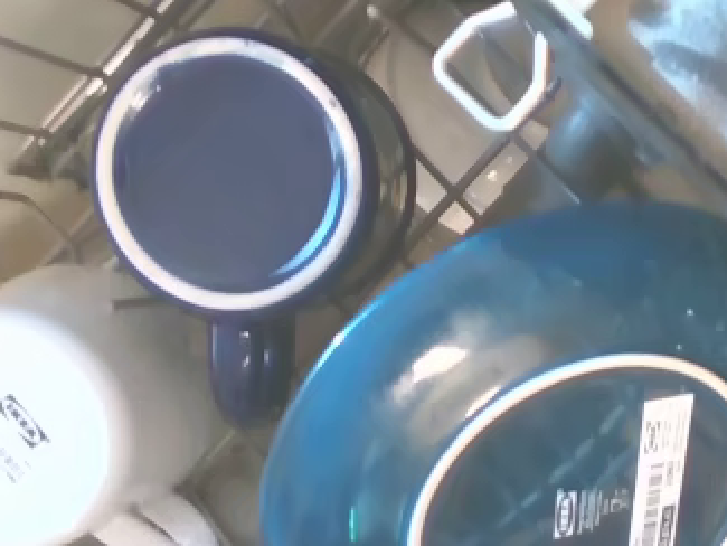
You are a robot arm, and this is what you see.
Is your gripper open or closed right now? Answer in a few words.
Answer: Can't tell; no gripper clearly visible
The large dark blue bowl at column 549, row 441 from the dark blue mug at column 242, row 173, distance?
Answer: 13.9 centimeters
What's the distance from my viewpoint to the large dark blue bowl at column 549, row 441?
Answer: 39.9 centimeters
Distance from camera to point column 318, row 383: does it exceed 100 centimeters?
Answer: no
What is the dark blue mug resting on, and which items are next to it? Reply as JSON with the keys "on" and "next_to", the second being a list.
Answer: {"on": "wire rack", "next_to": ["white cup", "blue dish"]}
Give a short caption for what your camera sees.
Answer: Upside-down dishes in a wire rack
